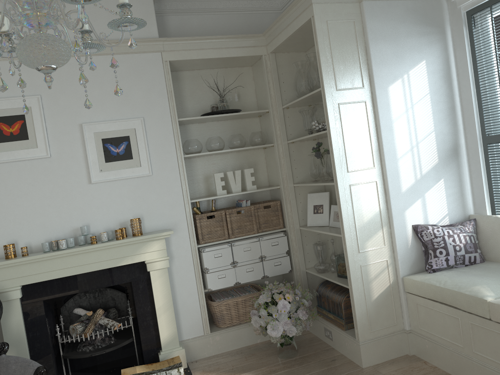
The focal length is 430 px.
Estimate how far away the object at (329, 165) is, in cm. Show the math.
Opposite edges: (326, 154), (330, 180)
Real size ≈ 22.4 cm
Size in pixels = sqrt((330 - 326)^2 + (180 - 154)^2) = 26 px
Distance from the camera = focal length * real size / size in pixels = 430 * 22.4 / 26 = 370.5 cm
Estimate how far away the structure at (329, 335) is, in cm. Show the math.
Opposite edges: (324, 327), (333, 341)
Real size ≈ 13.8 cm
Size in pixels = sqrt((333 - 324)^2 + (341 - 327)^2) = 17 px
Distance from the camera = focal length * real size / size in pixels = 430 * 13.8 / 17 = 349.1 cm
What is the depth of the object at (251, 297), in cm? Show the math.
Opposite edges: (249, 284), (249, 312)
Real size ≈ 26.9 cm
Size in pixels = 312 - 284 = 28 px
Distance from the camera = focal length * real size / size in pixels = 430 * 26.9 / 28 = 413.1 cm
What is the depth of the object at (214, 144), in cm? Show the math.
Opposite edges: (205, 144), (224, 144)
Real size ≈ 18.0 cm
Size in pixels = 224 - 205 = 19 px
Distance from the camera = focal length * real size / size in pixels = 430 * 18.0 / 19 = 407.4 cm
